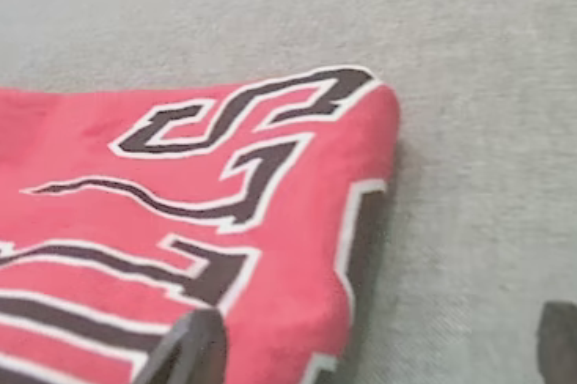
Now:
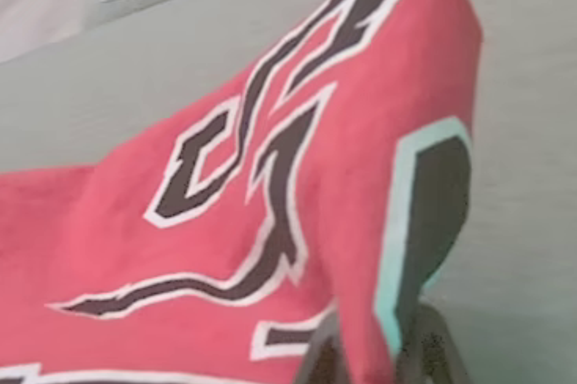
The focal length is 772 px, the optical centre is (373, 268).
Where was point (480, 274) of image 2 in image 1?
out of view
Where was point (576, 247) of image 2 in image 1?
out of view
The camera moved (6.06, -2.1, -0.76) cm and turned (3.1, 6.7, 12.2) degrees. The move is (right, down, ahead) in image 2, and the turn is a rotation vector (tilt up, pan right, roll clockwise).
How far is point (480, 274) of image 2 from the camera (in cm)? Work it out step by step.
Same point in image 1: out of view, so can't triangulate
Depth by eye ≈ 16.5 cm
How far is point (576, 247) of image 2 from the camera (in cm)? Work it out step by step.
Same point in image 1: out of view, so can't triangulate
Depth by eye ≈ 16.2 cm
